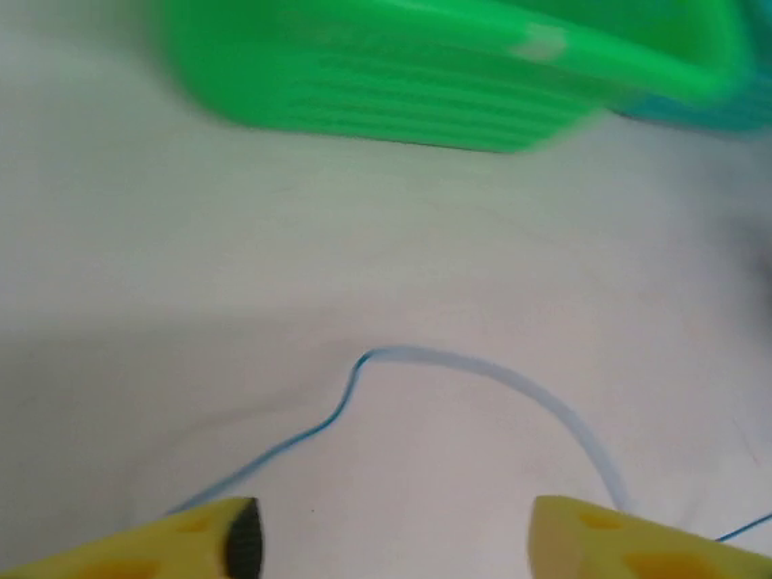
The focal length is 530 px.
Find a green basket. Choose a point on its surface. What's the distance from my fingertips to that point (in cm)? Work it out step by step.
Where the fingertips would meet: at (394, 523), depth ~ 9.4 cm
Green basket: at (495, 75), depth ~ 18.4 cm
Forward = object depth - fingertip depth = 18.4 - 9.4 = 9.0 cm
Right of the fingertips ~ 3.7 cm
Down from the fingertips ~ -12.1 cm
Straight-line distance = sqrt(forward**2 + right**2 + down**2) = sqrt(9.0**2 + 3.7**2 + (-12.1)**2) = 15.5 cm
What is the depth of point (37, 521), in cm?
13.6
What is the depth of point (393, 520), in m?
0.18
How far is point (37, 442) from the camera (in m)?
0.14
